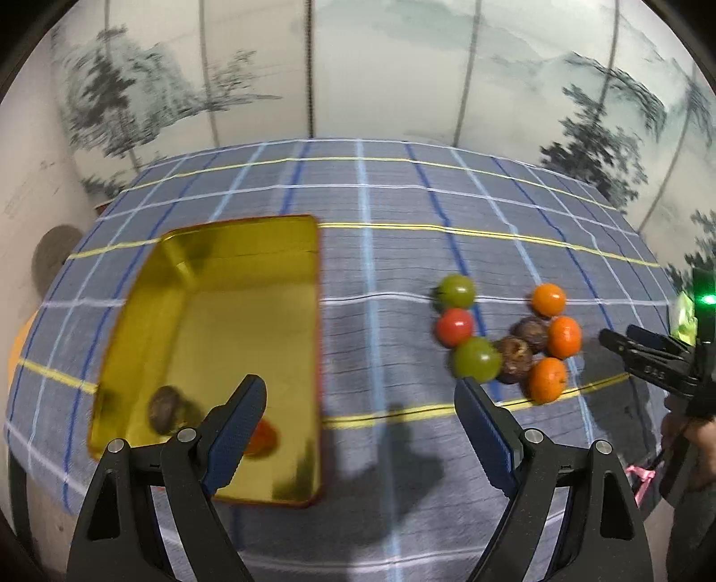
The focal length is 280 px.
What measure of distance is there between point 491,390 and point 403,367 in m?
0.077

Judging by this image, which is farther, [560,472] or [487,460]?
[487,460]

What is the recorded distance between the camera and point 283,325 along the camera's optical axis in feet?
0.754

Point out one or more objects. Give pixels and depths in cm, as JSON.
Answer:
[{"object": "gold tin", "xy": [215, 323], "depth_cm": 22.7}, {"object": "dark brown fruit", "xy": [164, 410], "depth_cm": 14.5}, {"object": "green tomato", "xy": [457, 291], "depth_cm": 22.3}, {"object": "red tomato", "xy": [264, 439], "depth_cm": 15.5}]

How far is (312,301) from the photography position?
24.7 centimetres

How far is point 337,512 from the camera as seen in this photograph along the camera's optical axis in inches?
5.58

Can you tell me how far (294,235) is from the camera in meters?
0.264

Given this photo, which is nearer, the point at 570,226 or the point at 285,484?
the point at 285,484

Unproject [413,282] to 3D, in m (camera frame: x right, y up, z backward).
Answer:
(0.054, 0.020, -0.264)

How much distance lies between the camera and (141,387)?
179 millimetres

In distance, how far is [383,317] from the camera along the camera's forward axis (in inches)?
9.20

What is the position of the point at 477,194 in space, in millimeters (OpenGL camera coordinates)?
(193, 177, -394)

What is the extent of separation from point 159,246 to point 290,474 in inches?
9.68

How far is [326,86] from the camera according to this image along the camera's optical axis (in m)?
0.649

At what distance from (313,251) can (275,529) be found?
0.256 m

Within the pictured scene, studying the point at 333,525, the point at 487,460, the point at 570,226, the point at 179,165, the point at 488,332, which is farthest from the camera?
the point at 179,165

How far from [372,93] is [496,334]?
0.819 m

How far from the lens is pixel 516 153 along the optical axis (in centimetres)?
76.0
